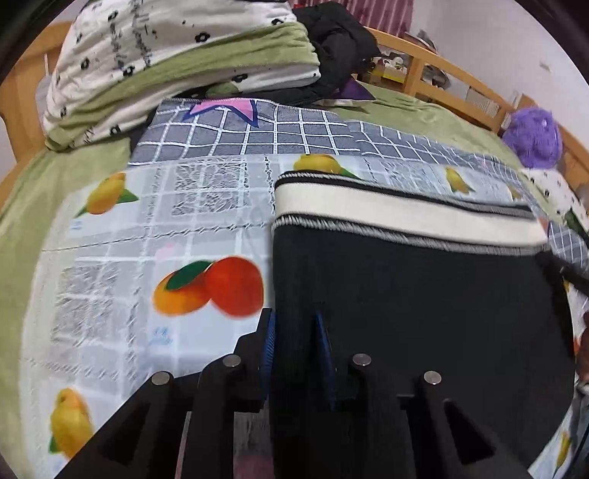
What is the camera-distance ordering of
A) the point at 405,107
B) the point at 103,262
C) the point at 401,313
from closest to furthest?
the point at 401,313 < the point at 103,262 < the point at 405,107

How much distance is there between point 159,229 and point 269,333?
5.94 inches

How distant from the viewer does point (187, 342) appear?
0.130 meters

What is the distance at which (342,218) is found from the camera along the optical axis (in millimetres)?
152

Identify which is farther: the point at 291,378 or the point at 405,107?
the point at 405,107

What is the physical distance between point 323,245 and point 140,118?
0.408m

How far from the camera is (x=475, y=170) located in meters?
0.379

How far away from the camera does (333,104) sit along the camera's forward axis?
0.458 metres

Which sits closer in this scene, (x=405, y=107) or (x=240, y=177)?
(x=240, y=177)

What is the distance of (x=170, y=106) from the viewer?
312mm

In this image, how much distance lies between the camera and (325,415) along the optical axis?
0.090 metres

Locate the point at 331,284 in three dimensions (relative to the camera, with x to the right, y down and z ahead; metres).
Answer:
(0.021, 0.026, 0.134)

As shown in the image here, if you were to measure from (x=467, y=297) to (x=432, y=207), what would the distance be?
7.6cm

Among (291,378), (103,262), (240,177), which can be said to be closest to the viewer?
(291,378)

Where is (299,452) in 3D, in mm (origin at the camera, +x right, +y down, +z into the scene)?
(2, 101, 78)

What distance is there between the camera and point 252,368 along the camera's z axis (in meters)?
0.073

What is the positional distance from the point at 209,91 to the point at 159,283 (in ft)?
1.096

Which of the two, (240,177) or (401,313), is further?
(240,177)

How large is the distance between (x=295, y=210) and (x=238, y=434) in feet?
0.474

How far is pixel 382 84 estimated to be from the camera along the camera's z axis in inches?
49.89

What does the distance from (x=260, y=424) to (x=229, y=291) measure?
9.3 cm

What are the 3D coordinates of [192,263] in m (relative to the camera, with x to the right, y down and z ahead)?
(-0.079, 0.018, 0.170)

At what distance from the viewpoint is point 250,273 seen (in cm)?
17.1
